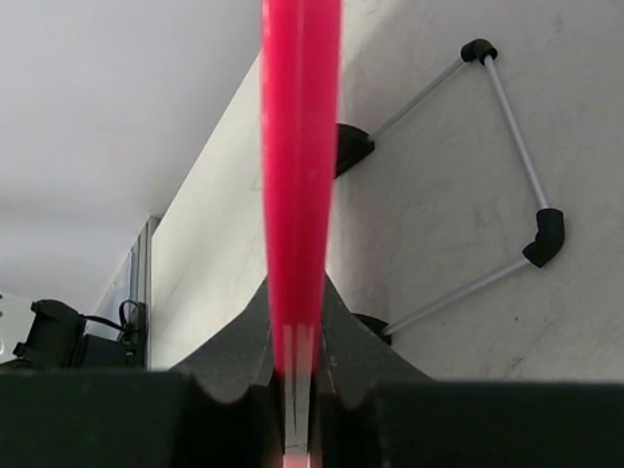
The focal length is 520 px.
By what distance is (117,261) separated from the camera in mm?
899

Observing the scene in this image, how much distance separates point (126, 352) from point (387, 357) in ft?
1.906

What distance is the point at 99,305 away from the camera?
93.6cm

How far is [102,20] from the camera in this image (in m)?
0.683

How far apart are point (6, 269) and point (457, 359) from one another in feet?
2.748

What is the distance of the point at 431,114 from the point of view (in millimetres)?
328

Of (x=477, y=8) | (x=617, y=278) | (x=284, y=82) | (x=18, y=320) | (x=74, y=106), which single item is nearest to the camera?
(x=284, y=82)

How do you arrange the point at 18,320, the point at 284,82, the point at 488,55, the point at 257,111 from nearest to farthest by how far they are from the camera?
the point at 284,82, the point at 488,55, the point at 18,320, the point at 257,111

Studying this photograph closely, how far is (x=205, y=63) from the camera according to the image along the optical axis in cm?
74.9

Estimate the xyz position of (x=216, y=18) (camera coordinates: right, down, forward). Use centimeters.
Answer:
(-13.4, -30.3, 71.8)

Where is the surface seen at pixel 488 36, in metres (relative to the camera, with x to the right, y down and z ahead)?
(0.105, -0.117, 0.307)

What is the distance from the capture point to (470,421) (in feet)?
0.108

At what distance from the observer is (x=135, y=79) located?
2.416 ft

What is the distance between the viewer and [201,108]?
786 millimetres

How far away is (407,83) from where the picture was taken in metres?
0.366

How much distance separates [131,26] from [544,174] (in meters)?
0.631

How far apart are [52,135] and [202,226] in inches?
12.20

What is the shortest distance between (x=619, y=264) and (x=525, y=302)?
4.1 cm

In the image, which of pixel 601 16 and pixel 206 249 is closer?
pixel 601 16

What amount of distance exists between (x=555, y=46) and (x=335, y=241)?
183mm

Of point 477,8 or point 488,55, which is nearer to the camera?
point 488,55

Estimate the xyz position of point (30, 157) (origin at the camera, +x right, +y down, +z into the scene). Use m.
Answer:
(-0.419, -0.115, 0.761)

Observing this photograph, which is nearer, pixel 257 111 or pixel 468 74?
pixel 468 74
